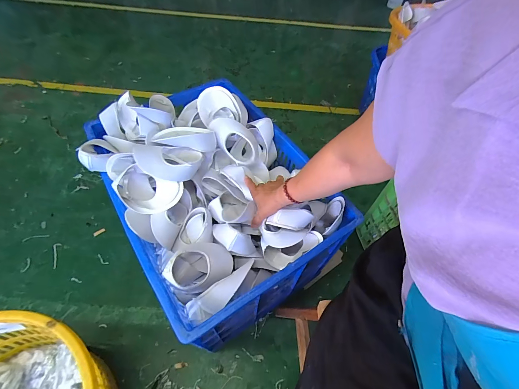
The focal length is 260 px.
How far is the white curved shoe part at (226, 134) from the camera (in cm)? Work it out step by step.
Edge pixels: (214, 119), (256, 161)
True span ~ 15.8 cm
Span in the image = sqrt((256 - 214)**2 + (161 - 119)**2) = 59 px
Depth = focal length * true span / span in the image = 260 * 15.8 / 59 = 69.6 cm
